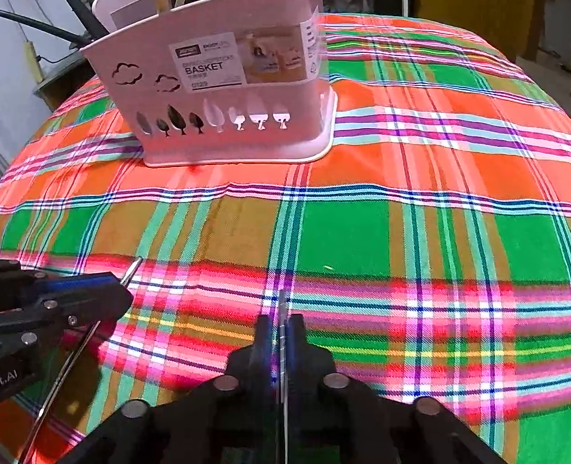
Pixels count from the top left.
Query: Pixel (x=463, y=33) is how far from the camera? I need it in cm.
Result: 33.4 centimeters.
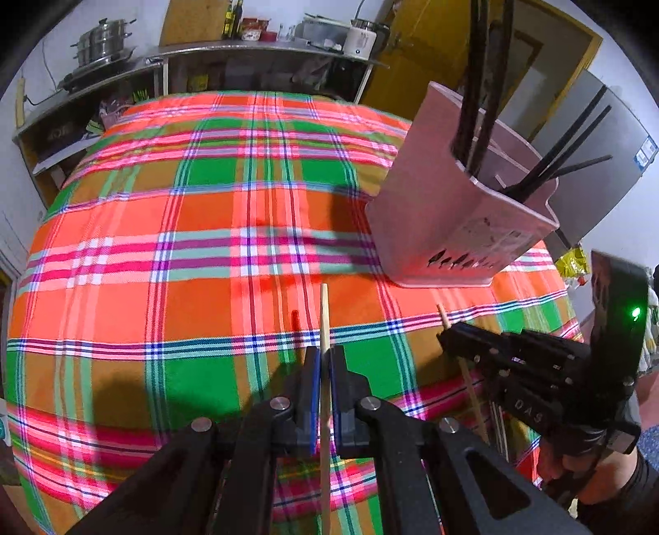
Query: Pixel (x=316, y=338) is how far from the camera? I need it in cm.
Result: 15.9 centimeters.
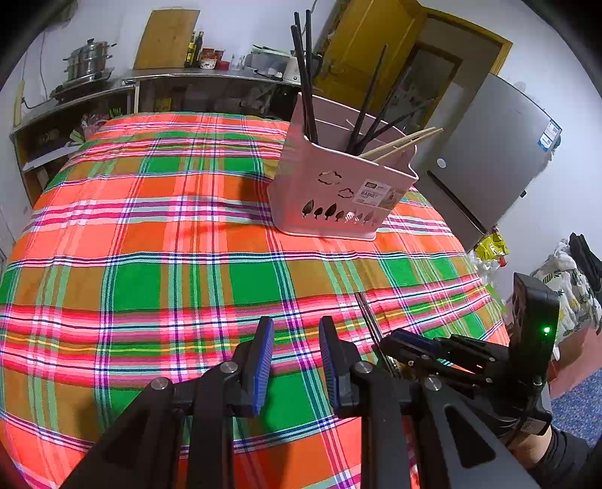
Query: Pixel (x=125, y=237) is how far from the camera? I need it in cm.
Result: 17.9 centimeters.
